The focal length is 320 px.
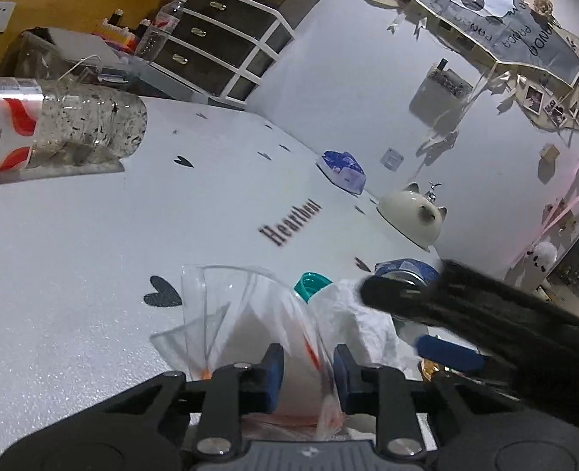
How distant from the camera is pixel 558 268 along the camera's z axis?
2.48 m

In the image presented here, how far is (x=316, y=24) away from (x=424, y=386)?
1065 millimetres

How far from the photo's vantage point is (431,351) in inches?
8.51

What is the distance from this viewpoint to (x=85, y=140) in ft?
0.66

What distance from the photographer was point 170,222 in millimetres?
237

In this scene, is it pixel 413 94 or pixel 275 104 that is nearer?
pixel 413 94

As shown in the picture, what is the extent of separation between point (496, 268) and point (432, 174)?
1.239ft

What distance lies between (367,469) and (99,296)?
14.9 centimetres

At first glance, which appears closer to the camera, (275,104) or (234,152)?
(234,152)

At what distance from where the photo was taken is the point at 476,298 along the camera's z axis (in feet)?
0.36

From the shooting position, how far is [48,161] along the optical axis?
18.1 centimetres

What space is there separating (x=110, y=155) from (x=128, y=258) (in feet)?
0.36

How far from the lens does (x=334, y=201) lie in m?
0.61

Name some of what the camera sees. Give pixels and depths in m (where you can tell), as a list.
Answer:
- clear plastic bag (241, 308)
- white table (72, 243): 0.159 m
- empty plastic bottle (46, 126)

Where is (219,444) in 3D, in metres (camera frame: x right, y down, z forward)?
(-0.015, 0.043, 0.056)

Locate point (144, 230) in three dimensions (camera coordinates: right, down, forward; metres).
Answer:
(-0.101, -0.006, 0.211)

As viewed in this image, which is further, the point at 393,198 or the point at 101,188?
the point at 393,198

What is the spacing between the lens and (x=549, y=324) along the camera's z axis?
0.293ft
